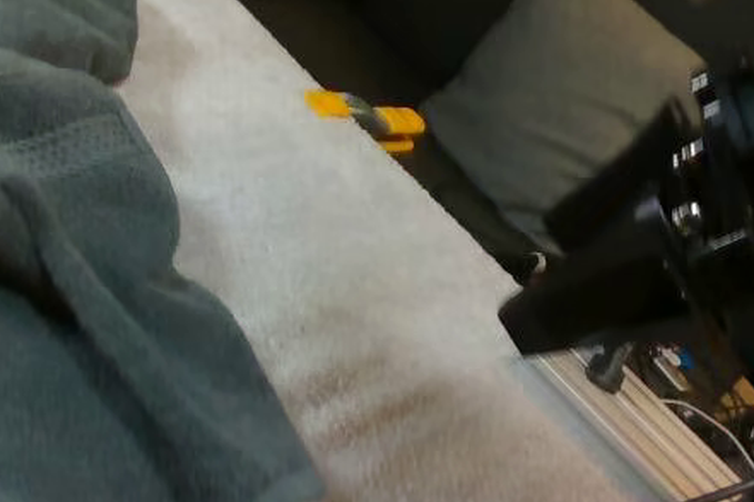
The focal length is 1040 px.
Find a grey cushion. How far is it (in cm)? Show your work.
Position in the image: (561, 60)
Edges: (484, 188), (637, 7)
Span in the image = sqrt((637 - 484)^2 + (188 - 7)^2) = 237 px
Physical span: about 27.5 cm
Distance = focal length * physical span / span in the image = 1040 * 27.5 / 237 = 120.7 cm
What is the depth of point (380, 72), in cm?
142.2
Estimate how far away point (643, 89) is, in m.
1.212
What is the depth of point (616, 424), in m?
0.542
